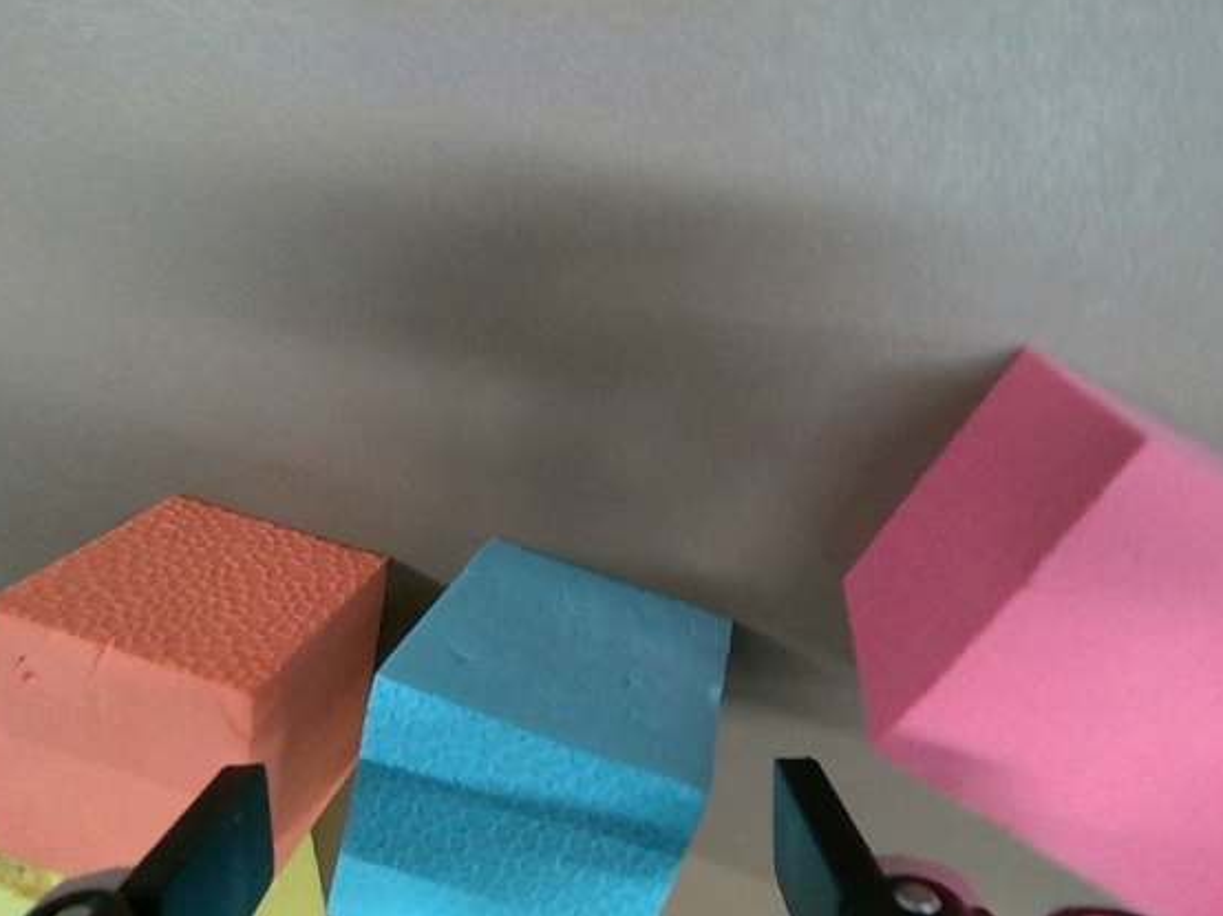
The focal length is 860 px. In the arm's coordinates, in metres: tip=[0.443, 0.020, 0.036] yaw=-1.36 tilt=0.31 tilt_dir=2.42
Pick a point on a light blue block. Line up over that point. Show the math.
Light blue block: pixel (528, 780)
Where the gripper would land: (522, 773)
Error right in the image ≈ 0.008 m
Error up in the image ≈ 0.015 m
Image right, in the arm's axes = (cos(yaw), sin(yaw)) = (cos(-1.36), sin(-1.36)) = (0.209, -0.978)
Image up, in the arm's axes = (-sin(yaw), cos(yaw)) = (0.978, 0.209)
Move = error right × image right + error up × image up = 0.008 × (0.209, -0.978) + 0.015 × (0.978, 0.209) = (0.016, -0.005) m
New position = tip + move = (0.443, 0.020) + (0.016, -0.005) = (0.459, 0.015) m
Distance to move = √(0.016² + (-0.005)²) = 0.017 m
Already lined up (within 0.02 m)? 0.017 < 0.02, so yes
